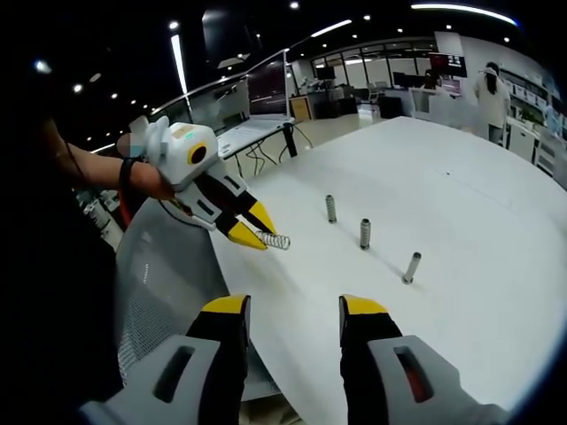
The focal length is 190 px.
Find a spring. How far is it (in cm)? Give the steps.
Pixel: (276, 241)
Edge pixels: (258, 237), (290, 244)
Size in the image = √((290 - 258)² + (244 - 237)²) = 33 px
True size ≈ 4.0 cm
Distance from the camera = focal length · true size / size in the image = 190 · 4.0 / 33 = 23.0 cm
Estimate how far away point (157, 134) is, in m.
0.148
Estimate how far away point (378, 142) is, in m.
0.624
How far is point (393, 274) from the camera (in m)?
0.237
